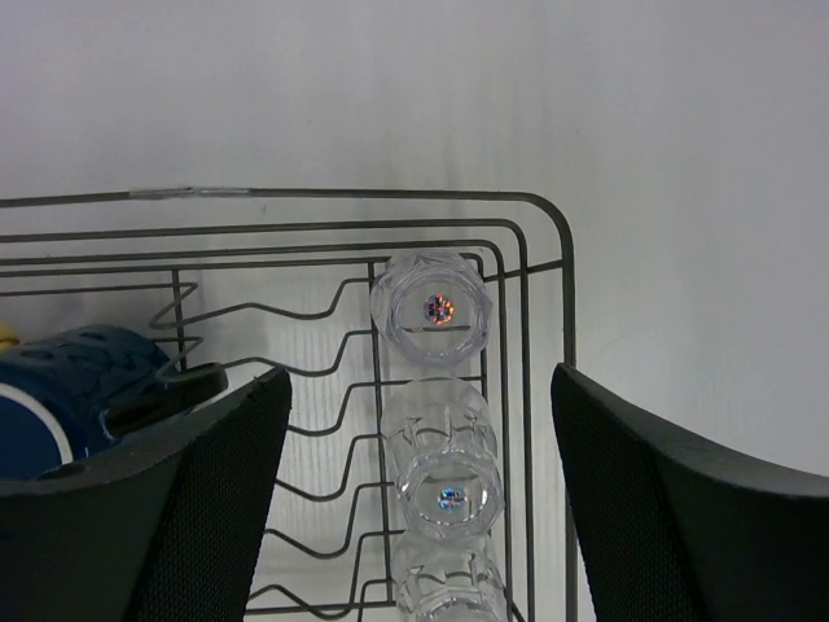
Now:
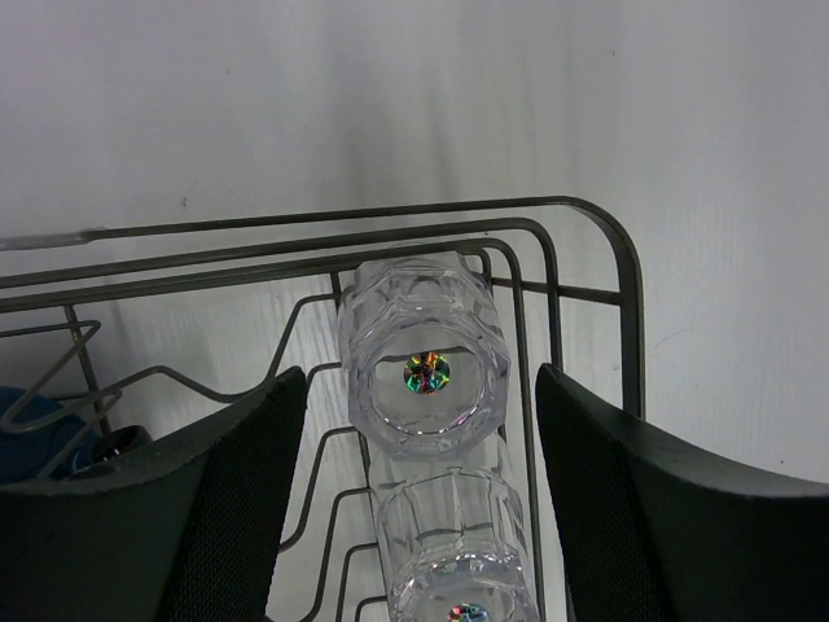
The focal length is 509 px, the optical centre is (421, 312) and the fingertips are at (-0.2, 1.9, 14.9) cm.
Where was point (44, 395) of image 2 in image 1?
[146, 337]
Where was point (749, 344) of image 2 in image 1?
[671, 349]
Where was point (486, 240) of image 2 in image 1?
[480, 241]
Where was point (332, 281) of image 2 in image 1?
[368, 269]
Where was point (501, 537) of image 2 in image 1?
[481, 447]
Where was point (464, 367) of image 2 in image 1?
[462, 306]
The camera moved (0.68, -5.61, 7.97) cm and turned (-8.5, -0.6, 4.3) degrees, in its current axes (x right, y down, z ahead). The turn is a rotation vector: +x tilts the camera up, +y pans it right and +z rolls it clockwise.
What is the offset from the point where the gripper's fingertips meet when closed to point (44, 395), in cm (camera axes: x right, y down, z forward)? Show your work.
Match in image 1: (146, 337)
Lens distortion: small
With the camera's turn undone = (146, 337) rotated by (8.5, 0.6, -4.3) degrees = (152, 282)
Shift in y = 282 - 395 = -113 px
Pixels from centre = 282 - 312 = -30 px
Depth = (focal length * move down - pixels from centre * move ahead) / shift = (509 * (-5.61) - (-30) * 7.97) / (-113) = (-2855.49 - (-239.1)) / (-113) = -2616.39 / (-113) = 23.2 cm
Right of the camera: about -17.4 cm
Down from the camera: about 3.8 cm
Offset = (right, down, depth) - fingertips = (-17.4, 3.8, 23.2) - (-0.2, 1.9, 14.9) = (-17.2, 1.9, 8.3) cm
Between the fingers? no
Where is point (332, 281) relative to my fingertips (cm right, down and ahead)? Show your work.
Match in image 1: (368, 269)
Lens distortion: small
With the camera's turn undone = (368, 269) rotated by (8.5, 0.6, -4.3) degrees = (366, 196)
Shift in y = 196 - 281 = -85 px
Pixels from centre = 196 - 312 = -116 px
Depth = (focal length * move down - pixels from centre * move ahead) / shift = (509 * (-5.61) - (-116) * 7.97) / (-85) = (-2855.49 - (-924.52)) / (-85) = -1930.97 / (-85) = 22.7 cm
Right of the camera = (x - centre x) * depth / focal length = (332 - 421) * 22.7 / 509 = -4.0 cm
Down from the camera = (y - centre y) * depth / focal length = (281 - 312) * 22.7 / 509 = -1.4 cm
Offset = (right, down, depth) - fingertips = (-4.0, -1.4, 22.7) - (-0.2, 1.9, 14.9) = (-3.8, -3.3, 7.8) cm
Between the fingers? no
